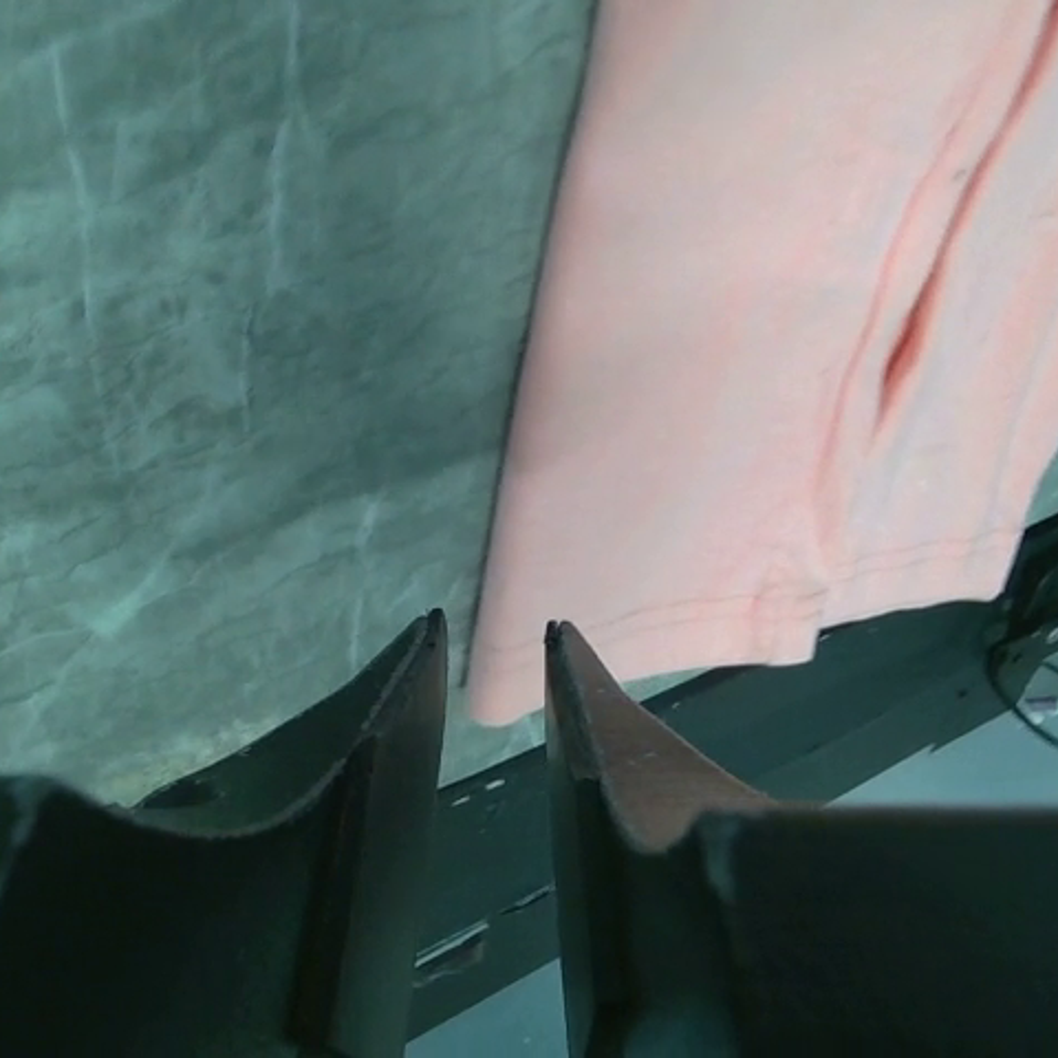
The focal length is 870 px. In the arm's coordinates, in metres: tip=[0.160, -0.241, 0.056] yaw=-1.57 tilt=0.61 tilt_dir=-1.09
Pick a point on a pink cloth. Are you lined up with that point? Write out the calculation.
Pink cloth: pixel (856, 236)
Where the gripper would land if lowered vertically: (385, 508)
Offset right in the image ≈ 0.124 m
Offset up in the image ≈ 0.041 m
Image right, in the arm's axes = (cos(yaw), sin(yaw)) = (cos(-1.57), sin(-1.57)) = (0.001, -1.000)
Image up, in the arm's axes = (-sin(yaw), cos(yaw)) = (1.000, 0.001)
Move = offset right * image right + offset up * image up = 0.124 * (0.001, -1.000) + 0.041 * (1.000, 0.001) = (0.041, -0.124) m
New position = tip + move = (0.160, -0.241) + (0.041, -0.124) = (0.201, -0.365) m
Distance to move = sqrt(0.041^2 + (-0.124)^2) = 0.131 m
Lined up (within 0.02 m)? 0.131 >= 0.02, so no
